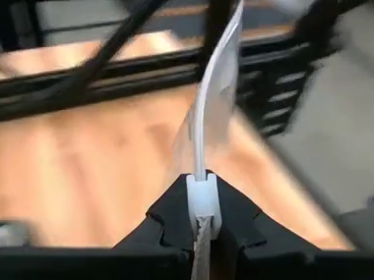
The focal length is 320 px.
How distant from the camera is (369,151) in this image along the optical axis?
5.781 feet

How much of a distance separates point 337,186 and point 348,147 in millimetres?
307

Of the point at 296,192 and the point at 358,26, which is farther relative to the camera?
the point at 358,26

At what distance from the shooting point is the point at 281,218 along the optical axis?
365mm

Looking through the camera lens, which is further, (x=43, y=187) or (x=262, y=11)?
(x=262, y=11)

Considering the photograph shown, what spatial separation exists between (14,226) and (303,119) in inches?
72.60

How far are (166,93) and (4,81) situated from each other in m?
0.239

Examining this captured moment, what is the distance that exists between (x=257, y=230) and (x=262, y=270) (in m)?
0.014

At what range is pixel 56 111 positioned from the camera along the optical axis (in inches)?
17.44

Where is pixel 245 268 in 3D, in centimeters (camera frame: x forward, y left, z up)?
(6.0, -1.1, -2.4)

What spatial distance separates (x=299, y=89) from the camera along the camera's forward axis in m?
0.649

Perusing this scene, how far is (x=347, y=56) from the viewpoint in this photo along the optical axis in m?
2.512

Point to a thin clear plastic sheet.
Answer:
[215, 100]

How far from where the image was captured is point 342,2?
545 millimetres

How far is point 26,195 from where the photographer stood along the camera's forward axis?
34.3cm

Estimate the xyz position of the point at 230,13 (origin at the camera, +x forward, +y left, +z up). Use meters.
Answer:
(0.460, -0.062, 0.183)

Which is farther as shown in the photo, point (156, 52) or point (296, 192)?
point (156, 52)

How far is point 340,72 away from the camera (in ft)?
7.651
